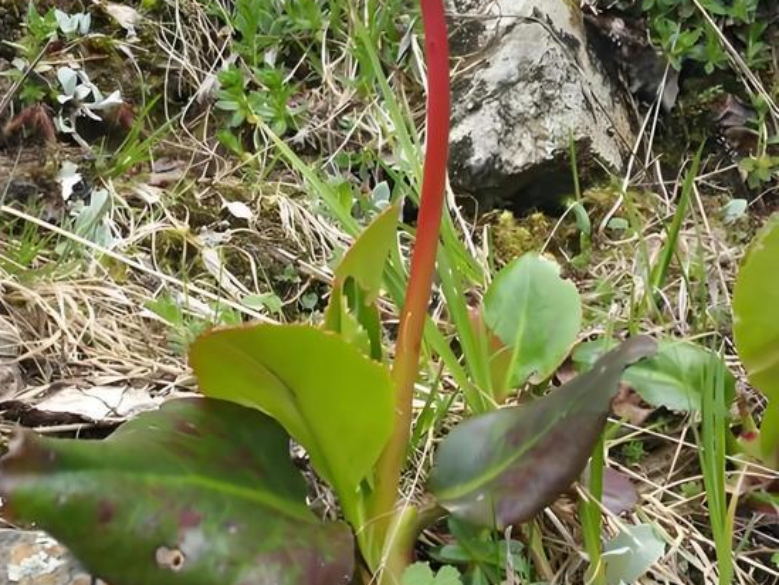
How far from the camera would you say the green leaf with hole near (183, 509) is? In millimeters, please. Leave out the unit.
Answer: 452
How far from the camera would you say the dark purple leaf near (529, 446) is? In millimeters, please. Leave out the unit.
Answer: 473
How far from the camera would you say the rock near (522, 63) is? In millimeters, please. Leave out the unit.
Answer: 766
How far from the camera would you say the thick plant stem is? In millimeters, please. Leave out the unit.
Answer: 480
